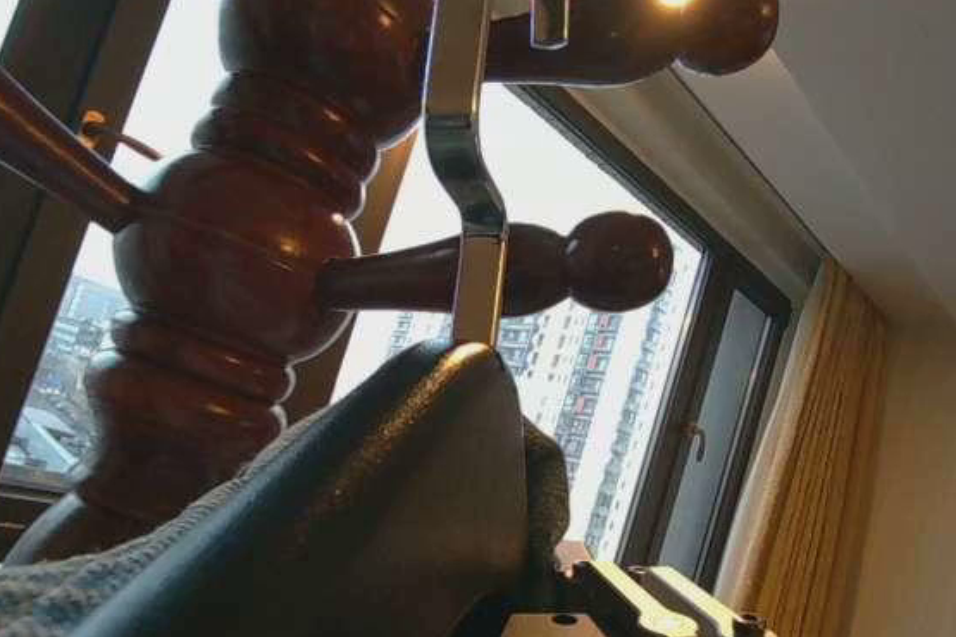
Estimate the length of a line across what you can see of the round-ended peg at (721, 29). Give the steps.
Real span: about 2.7 cm
Endpoints: (682, 29), (775, 29)
Apparent span = 775 - 682 = 93 px
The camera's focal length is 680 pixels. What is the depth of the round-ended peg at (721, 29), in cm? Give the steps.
Depth = focal length * real span / apparent span = 680 * 2.7 / 93 = 19.7 cm
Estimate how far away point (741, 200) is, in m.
2.020
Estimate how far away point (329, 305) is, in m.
0.229
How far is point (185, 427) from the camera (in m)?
0.223
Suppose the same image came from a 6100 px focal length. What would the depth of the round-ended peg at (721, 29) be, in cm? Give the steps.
Depth = focal length * real span / apparent span = 6100 * 2.7 / 93 = 177.1 cm
